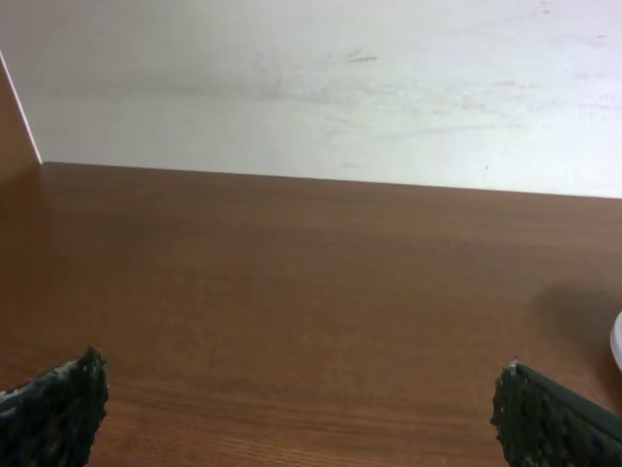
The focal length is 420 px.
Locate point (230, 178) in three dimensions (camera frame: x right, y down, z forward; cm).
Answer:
(-12.1, -8.2, 62.7)

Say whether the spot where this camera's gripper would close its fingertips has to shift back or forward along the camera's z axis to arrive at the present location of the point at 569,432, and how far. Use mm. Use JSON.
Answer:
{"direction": "back", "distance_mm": 21}

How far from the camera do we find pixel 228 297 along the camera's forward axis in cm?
38.6

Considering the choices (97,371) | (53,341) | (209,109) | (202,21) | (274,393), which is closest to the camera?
(97,371)

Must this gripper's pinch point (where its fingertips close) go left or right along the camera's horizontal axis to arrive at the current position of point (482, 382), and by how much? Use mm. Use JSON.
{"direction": "right", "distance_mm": 126}

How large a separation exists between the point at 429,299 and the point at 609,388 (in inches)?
5.74

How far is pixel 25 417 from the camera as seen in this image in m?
0.068

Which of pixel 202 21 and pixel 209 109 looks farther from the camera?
pixel 209 109

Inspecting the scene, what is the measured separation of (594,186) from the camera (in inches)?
22.52

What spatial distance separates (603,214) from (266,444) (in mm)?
508

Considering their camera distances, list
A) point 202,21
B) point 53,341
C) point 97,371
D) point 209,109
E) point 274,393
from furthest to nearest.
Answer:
point 209,109 > point 202,21 > point 53,341 > point 274,393 > point 97,371

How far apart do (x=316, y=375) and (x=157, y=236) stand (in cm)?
26.6

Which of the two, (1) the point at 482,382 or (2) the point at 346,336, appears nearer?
(1) the point at 482,382

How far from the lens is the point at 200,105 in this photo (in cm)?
60.4

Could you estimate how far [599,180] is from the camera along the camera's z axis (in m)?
0.568

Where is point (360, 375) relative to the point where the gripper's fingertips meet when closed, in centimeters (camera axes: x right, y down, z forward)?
(3.8, 7.0, 21.4)

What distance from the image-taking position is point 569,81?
0.515 meters

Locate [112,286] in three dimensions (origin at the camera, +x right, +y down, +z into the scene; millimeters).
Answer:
(-190, 50, 398)

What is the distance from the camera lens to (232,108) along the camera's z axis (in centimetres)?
59.8

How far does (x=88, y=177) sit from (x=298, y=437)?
1.753 ft

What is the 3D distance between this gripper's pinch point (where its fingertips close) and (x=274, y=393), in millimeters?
215

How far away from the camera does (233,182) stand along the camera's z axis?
0.613 meters

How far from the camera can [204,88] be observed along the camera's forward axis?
0.591m

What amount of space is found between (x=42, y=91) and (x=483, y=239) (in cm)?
66.2

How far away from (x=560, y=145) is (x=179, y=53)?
526 millimetres

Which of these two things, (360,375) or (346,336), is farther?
(346,336)

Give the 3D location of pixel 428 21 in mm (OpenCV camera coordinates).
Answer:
(142, -257, 509)
